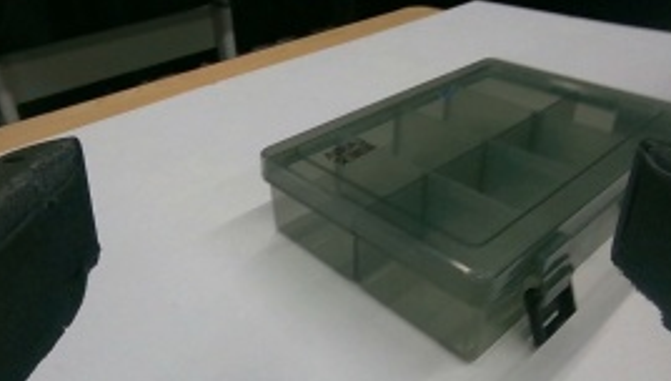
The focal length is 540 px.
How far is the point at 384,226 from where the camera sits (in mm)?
215

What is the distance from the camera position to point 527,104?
1.155ft

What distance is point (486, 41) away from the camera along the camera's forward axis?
570 mm

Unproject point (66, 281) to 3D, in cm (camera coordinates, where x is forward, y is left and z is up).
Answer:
(7.5, 3.8, -1.3)

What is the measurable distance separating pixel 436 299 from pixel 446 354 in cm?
2.3

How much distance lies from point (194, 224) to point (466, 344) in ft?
0.519

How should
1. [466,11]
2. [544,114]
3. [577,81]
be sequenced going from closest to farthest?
[544,114] < [577,81] < [466,11]

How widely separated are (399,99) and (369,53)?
230 mm

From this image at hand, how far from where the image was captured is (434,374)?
20.7 cm

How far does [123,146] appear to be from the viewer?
376mm

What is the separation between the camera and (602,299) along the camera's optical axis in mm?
239

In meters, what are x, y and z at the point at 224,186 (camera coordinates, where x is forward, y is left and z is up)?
(0.326, 0.068, 0.002)

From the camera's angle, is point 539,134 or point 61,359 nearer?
point 61,359

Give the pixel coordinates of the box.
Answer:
[481,181]

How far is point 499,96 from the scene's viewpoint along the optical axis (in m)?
0.361

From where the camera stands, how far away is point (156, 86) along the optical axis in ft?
1.736

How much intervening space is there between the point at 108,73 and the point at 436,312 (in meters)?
1.768

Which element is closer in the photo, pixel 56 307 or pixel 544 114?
pixel 56 307
